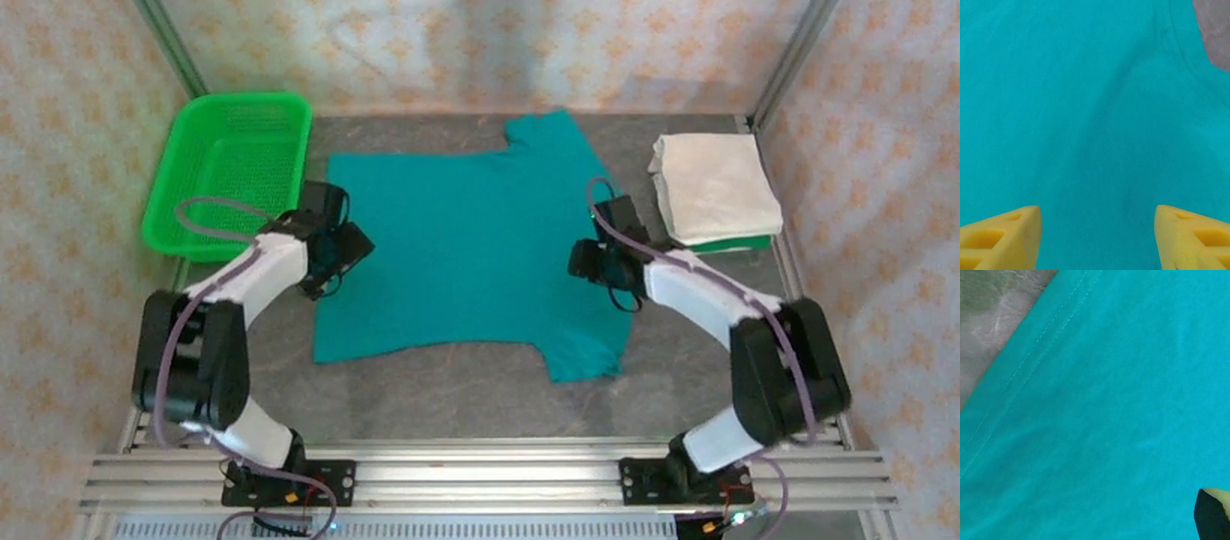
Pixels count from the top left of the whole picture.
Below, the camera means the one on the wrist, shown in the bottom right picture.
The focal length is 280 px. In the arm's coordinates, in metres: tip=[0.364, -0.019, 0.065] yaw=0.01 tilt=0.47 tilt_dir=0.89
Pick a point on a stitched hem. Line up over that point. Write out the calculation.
Stitched hem: at (1027, 363)
Going straight down, the gripper lands at: (1046, 460)
Gap right in the picture ~ -0.008 m
Gap up in the picture ~ 0.050 m
Picture right, in the arm's axes = (cos(yaw), sin(yaw)) = (cos(0.01), sin(0.01)) = (1.000, 0.010)
Picture up, in the arm's axes = (-sin(yaw), cos(yaw)) = (-0.010, 1.000)
Move = gap right * picture right + gap up * picture up = -0.008 * (1.000, 0.010) + 0.050 * (-0.010, 1.000) = (-0.009, 0.050) m
New position = tip + move = (0.364, -0.019) + (-0.009, 0.050) = (0.355, 0.031) m
Length of the move = sqrt((-0.009)**2 + 0.050**2) = 0.051 m
Lined up before the move (within 0.02 m)? 0.051 >= 0.02, so no
